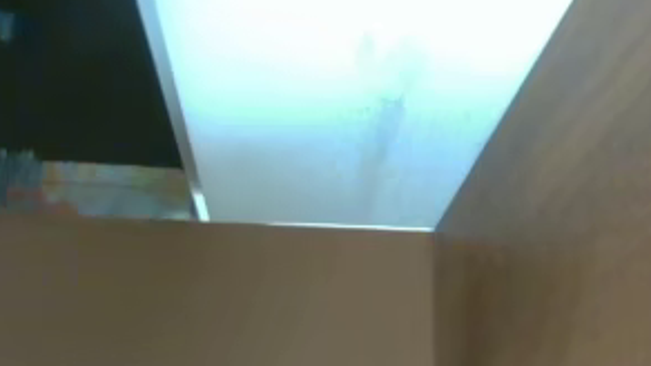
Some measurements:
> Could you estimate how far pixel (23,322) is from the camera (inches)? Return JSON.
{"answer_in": 43.6}
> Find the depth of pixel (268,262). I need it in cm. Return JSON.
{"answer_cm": 115.0}
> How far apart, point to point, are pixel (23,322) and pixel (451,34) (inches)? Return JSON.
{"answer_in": 29.9}
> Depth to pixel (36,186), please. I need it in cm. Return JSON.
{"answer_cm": 127.0}
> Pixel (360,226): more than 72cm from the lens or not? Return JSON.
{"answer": true}
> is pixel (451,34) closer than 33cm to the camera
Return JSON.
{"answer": false}
